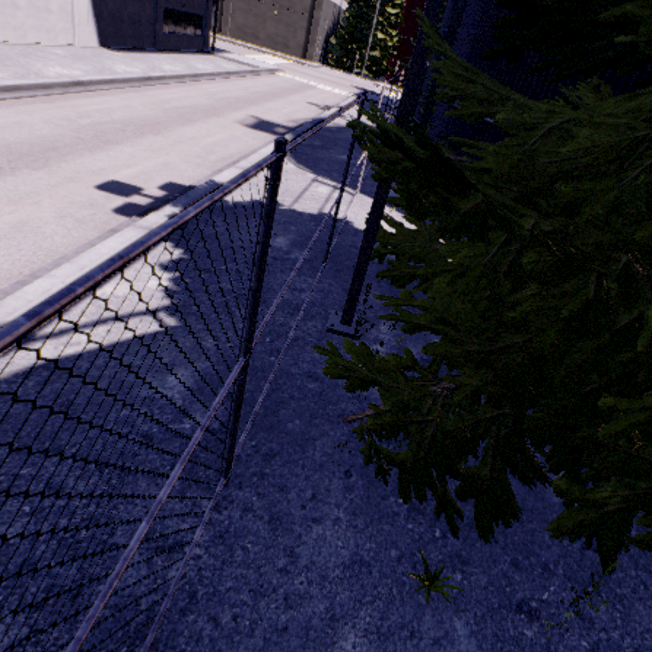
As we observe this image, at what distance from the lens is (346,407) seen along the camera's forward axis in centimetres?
573

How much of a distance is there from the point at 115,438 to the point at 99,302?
9.76ft

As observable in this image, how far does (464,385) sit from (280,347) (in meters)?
2.99

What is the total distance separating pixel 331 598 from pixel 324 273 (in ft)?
18.9

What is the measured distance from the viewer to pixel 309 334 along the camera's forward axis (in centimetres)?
689

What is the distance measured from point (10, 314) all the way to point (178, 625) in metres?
4.02

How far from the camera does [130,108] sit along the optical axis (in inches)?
647

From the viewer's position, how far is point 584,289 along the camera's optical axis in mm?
3930

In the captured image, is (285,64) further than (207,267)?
Yes

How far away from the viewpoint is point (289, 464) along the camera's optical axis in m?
4.87

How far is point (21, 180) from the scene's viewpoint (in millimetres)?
9538

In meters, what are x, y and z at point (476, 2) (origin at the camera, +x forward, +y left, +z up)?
(12.54, -4.35, 9.32)

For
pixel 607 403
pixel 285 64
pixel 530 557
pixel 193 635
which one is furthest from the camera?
pixel 285 64

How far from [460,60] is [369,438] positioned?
4.20 metres

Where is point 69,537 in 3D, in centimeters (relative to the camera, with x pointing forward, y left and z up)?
(391, 194, -161)

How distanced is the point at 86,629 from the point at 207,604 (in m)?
1.80

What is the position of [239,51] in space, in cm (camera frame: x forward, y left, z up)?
(4824, 872, 2867)

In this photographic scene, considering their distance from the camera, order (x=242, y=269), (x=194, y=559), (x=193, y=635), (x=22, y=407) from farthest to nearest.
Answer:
(x=242, y=269) > (x=22, y=407) > (x=194, y=559) > (x=193, y=635)

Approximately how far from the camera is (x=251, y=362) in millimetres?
6095

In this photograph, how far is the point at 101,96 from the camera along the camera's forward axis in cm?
1687

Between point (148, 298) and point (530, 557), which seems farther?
point (148, 298)

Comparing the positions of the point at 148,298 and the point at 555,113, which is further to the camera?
the point at 148,298

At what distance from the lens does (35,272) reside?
6.90 meters
